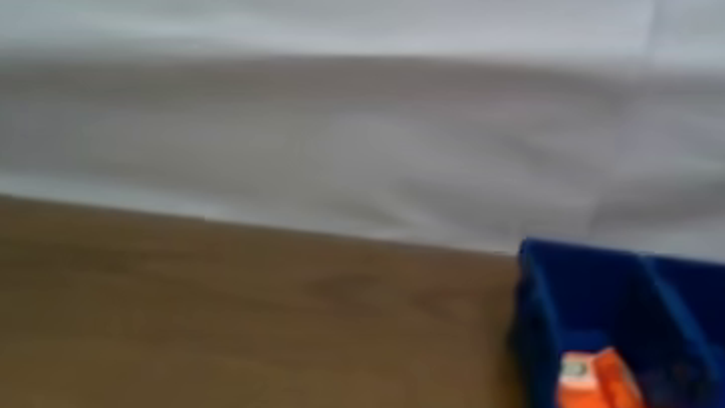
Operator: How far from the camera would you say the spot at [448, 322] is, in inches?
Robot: 21.7 inches
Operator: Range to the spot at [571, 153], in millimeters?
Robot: 625 millimeters
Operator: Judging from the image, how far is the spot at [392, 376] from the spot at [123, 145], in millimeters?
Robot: 365 millimeters
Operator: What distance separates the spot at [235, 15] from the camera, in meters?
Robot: 0.599 meters
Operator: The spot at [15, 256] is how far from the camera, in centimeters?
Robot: 58.1 centimeters
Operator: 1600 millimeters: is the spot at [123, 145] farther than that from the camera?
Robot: no
